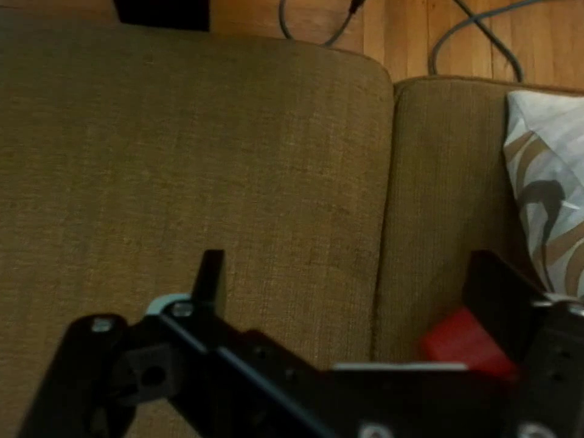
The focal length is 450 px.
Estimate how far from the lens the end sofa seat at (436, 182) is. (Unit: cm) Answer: 50.2
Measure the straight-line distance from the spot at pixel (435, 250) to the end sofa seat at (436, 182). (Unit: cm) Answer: 7.5
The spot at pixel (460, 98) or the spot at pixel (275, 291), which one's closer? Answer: spot at pixel (275, 291)
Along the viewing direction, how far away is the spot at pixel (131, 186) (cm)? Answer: 43.2
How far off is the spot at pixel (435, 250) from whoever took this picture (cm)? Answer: 49.1
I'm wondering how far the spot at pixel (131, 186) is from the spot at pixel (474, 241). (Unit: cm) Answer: 36.4
